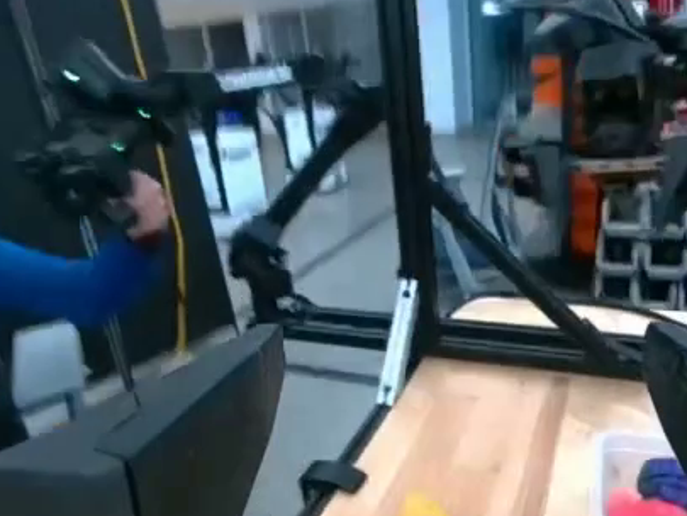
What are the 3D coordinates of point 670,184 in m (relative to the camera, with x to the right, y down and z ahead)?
(0.236, -0.053, 0.368)

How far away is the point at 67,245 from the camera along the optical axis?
2228 mm

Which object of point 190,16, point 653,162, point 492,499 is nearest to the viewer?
point 653,162

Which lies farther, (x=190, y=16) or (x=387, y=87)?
(x=190, y=16)

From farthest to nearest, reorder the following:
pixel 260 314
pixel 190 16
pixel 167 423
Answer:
pixel 190 16, pixel 260 314, pixel 167 423

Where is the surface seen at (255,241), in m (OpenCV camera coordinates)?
(-0.116, -0.022, 0.759)

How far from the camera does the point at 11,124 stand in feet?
6.691

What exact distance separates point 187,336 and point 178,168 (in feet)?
2.502

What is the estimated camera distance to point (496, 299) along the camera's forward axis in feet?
2.634

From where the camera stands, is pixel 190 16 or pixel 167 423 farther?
pixel 190 16

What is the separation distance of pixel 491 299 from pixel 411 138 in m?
0.318

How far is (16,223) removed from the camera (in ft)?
6.872

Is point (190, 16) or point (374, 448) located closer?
point (374, 448)

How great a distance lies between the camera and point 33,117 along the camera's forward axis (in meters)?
2.084

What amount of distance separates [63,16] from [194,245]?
1.007 metres

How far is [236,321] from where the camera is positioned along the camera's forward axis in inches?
109.76

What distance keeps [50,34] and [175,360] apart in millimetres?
1367

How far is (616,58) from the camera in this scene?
1.283 ft

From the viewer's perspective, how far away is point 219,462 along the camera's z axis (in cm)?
8.3

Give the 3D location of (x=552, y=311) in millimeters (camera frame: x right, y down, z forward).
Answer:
(237, 61, 599)

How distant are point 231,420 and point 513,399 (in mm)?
558

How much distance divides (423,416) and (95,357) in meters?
2.094

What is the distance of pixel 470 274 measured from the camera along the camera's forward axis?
212.0cm
